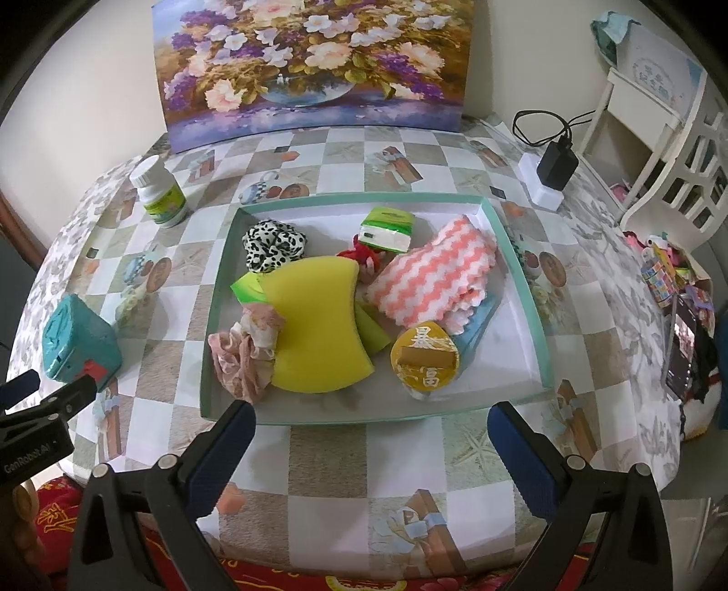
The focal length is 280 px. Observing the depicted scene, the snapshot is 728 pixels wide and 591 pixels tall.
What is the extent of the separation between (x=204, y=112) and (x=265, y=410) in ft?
1.802

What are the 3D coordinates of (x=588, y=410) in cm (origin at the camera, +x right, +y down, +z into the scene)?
(22.8, 9.4, 21.3)

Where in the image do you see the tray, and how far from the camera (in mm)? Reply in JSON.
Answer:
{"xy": [219, 318], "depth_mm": 233}

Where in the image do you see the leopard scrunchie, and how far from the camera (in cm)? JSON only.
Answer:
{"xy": [273, 243], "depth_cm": 23.5}

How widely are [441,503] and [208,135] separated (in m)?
0.669

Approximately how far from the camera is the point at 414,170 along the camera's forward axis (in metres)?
0.349

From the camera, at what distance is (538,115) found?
41.0 centimetres

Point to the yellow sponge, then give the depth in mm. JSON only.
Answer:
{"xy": [319, 328], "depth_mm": 193}

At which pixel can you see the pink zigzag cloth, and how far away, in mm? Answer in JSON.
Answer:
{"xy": [432, 277], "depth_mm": 213}

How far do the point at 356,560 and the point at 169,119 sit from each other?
29.08 inches

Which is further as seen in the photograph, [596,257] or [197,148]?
[197,148]

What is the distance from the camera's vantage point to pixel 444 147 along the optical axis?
0.382m

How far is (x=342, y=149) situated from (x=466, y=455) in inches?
16.84

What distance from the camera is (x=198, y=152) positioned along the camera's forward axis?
402 mm

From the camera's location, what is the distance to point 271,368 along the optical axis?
197 millimetres

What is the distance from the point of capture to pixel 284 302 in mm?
197

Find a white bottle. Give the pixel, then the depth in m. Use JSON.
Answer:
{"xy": [159, 191], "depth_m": 0.257}

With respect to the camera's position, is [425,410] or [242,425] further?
[425,410]

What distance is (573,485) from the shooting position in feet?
0.168

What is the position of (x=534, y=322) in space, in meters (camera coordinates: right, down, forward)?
(0.153, 0.002, 0.227)

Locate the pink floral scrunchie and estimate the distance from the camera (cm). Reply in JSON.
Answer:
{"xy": [246, 350], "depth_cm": 19.0}

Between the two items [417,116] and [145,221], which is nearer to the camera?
[145,221]

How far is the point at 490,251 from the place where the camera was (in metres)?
0.221
